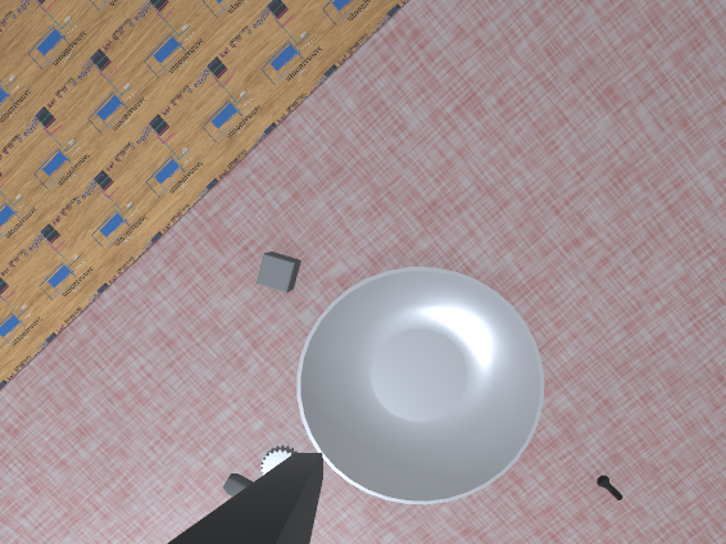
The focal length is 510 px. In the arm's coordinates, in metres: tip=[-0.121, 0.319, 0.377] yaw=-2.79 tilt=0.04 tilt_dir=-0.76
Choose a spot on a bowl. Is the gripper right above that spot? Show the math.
Bowl: pixel (420, 385)
Spot straight below the gripper: (446, 296)
Gap right in the picture ≈ -0.020 m
Gap up in the picture ≈ -0.078 m
Picture right, in the arm's axes = (cos(yaw), sin(yaw)) = (cos(-2.79), sin(-2.79)) = (-0.939, -0.344)
Picture up, in the arm's axes = (-sin(yaw), cos(yaw)) = (0.344, -0.939)
Move = gap right × picture right + gap up × picture up = -0.020 × (-0.939, -0.344) + (-0.078) × (0.344, -0.939) = (-0.008, 0.080) m
Target = tip + move = (-0.121, 0.319) + (-0.008, 0.080) = (-0.129, 0.399) m
Distance to move = √((-0.008)² + 0.080²) = 0.080 m
Lined up (within 0.02 m)? 0.080 ≥ 0.02, so no
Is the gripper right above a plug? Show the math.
Plug: pixel (236, 484)
Spot straight below the gripper: (446, 296)
Gap right in the picture ≈ -0.178 m
Gap up in the picture ≈ -0.164 m
Picture right, in the arm's axes = (cos(yaw), sin(yaw)) = (cos(-2.79), sin(-2.79)) = (-0.939, -0.344)
Picture up, in the arm's axes = (-sin(yaw), cos(yaw)) = (0.344, -0.939)
Move = gap right × picture right + gap up × picture up = -0.178 × (-0.939, -0.344) + (-0.164) × (0.344, -0.939) = (0.111, 0.215) m
Target = tip + move = (-0.121, 0.319) + (0.111, 0.215) = (-0.010, 0.534) m
Distance to move = √(0.111² + 0.215²) = 0.242 m
Lined up (within 0.02 m)? 0.242 ≥ 0.02, so no
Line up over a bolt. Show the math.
Bolt: pixel (606, 484)
Spot straight below the gripper: (446, 296)
Gap right in the picture ≈ 0.138 m
Gap up in the picture ≈ -0.162 m
Picture right, in the arm's axes = (cos(yaw), sin(yaw)) = (cos(-2.79), sin(-2.79)) = (-0.939, -0.344)
Picture up, in the arm's axes = (-sin(yaw), cos(yaw)) = (0.344, -0.939)
Move = gap right × picture right + gap up × picture up = 0.138 × (-0.939, -0.344) + (-0.162) × (0.344, -0.939) = (-0.185, 0.105) m
Target = tip + move = (-0.121, 0.319) + (-0.185, 0.105) = (-0.306, 0.424) m
Distance to move = √((-0.185)² + 0.105²) = 0.213 m
Lined up before the move (within 0.02 m)? 0.213 ≥ 0.02, so no
